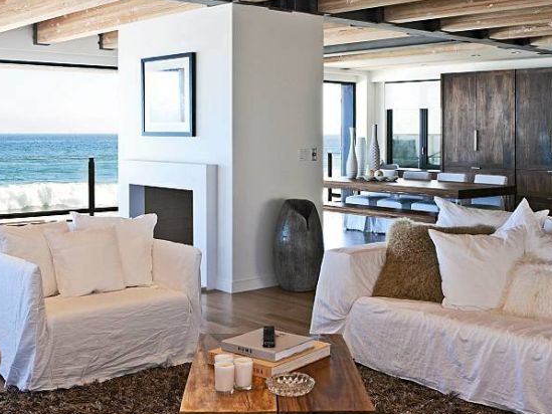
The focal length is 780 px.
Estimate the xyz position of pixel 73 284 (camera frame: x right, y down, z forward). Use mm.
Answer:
(-1124, 433, 4376)

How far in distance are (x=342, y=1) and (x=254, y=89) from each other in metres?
1.05

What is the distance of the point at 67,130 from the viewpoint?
61.1 ft

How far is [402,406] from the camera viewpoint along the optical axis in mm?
3701

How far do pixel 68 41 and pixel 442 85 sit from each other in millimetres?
5507

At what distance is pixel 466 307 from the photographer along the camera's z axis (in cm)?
405

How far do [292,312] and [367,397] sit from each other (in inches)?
112

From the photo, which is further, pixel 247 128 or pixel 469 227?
pixel 247 128

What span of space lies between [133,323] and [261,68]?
2.85 m

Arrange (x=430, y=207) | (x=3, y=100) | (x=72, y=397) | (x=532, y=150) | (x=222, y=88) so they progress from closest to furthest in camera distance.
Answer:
1. (x=72, y=397)
2. (x=222, y=88)
3. (x=430, y=207)
4. (x=532, y=150)
5. (x=3, y=100)

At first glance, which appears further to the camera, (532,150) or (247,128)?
(532,150)

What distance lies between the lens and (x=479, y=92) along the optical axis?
11265mm

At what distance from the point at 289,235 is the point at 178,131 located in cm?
139

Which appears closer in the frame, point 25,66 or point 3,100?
point 25,66

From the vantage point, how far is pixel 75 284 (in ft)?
14.4

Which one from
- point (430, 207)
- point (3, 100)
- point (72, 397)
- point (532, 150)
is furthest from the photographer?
point (3, 100)

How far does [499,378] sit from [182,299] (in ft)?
5.93

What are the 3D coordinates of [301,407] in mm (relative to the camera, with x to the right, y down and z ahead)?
(85, 678, 2669)

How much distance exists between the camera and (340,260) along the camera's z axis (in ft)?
14.4

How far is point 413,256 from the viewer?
14.4ft

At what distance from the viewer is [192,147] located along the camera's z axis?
6724 mm

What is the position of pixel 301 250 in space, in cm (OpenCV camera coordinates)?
(20, 35, 632)

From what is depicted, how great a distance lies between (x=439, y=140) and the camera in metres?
12.3
